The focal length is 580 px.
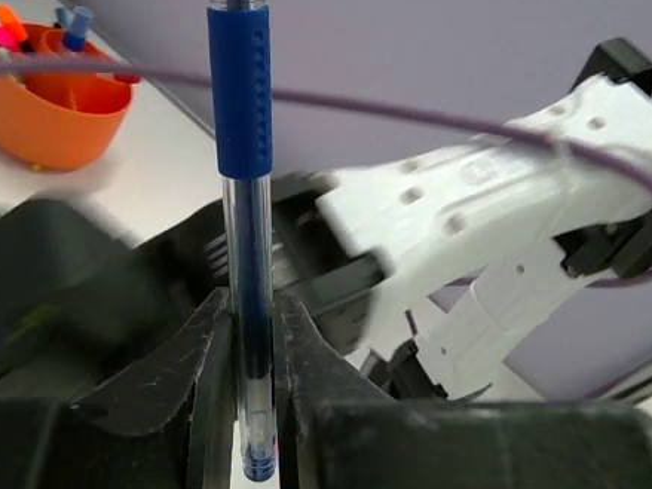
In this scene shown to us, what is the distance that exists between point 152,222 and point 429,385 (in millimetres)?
342

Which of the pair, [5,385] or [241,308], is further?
[5,385]

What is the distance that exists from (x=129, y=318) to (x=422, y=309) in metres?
0.709

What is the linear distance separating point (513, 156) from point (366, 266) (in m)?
0.095

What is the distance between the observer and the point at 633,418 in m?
0.036

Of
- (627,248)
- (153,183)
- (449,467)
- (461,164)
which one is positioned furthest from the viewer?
(153,183)

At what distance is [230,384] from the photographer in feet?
0.419

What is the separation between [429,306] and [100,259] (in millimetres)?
745

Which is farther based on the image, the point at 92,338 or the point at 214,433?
the point at 92,338

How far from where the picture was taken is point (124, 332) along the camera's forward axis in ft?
0.578

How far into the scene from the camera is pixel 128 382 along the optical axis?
0.277 feet

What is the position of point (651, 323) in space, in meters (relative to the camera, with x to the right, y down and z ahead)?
(0.422, 0.103, 0.790)

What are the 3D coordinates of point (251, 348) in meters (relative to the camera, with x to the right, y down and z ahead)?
(-0.016, 0.023, 0.126)

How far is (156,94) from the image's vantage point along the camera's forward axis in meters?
0.820

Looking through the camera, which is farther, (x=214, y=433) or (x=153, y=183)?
(x=153, y=183)

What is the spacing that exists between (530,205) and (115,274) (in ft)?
0.585

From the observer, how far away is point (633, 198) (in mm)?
297

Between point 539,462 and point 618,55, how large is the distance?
1.077ft

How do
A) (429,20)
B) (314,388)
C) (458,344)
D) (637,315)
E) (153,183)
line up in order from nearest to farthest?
1. (314,388)
2. (458,344)
3. (153,183)
4. (429,20)
5. (637,315)

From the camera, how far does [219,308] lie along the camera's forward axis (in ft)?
0.413

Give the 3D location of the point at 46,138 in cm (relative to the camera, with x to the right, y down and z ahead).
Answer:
(-27.7, -10.5, 55.4)

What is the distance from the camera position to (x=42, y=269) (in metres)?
0.151

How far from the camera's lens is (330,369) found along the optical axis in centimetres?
9.2
